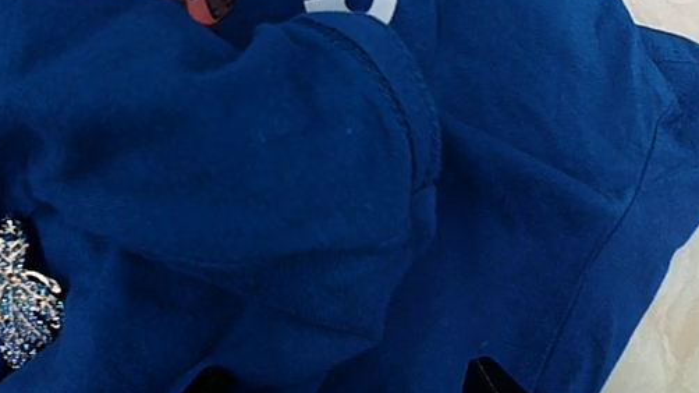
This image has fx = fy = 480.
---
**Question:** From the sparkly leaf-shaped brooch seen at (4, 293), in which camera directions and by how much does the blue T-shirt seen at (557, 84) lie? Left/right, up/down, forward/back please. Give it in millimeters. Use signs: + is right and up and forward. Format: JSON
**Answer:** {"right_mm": 165, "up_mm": 59, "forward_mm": 63}

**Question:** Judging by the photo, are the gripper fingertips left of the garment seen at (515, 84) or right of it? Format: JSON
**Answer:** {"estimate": "left"}

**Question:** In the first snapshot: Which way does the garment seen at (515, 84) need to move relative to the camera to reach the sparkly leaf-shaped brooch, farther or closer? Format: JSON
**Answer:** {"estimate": "closer"}

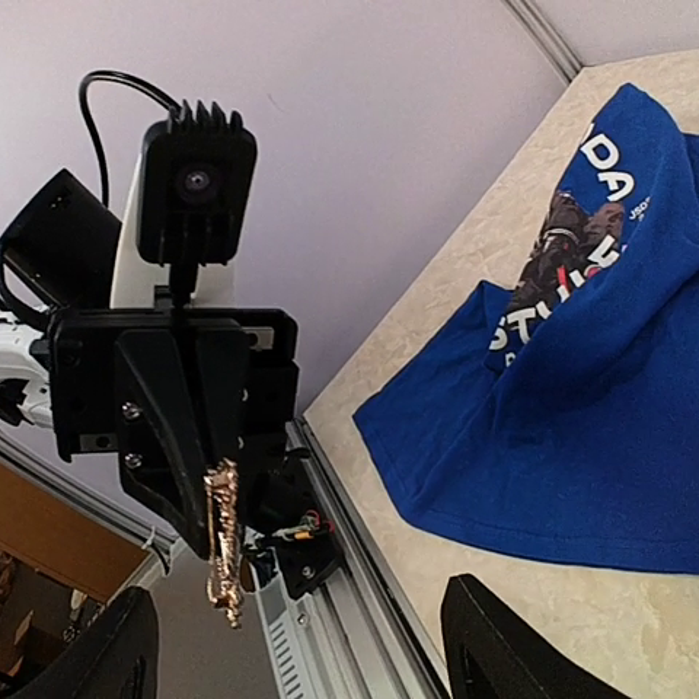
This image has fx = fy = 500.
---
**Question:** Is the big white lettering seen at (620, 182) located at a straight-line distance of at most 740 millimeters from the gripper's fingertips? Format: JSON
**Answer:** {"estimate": true}

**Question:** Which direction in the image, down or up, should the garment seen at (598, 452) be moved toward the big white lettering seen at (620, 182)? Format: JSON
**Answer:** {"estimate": "up"}

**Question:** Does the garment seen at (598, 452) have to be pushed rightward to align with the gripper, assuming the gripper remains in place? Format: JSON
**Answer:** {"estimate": false}

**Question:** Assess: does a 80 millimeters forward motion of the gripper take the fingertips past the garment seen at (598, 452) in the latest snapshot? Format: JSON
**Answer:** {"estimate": false}

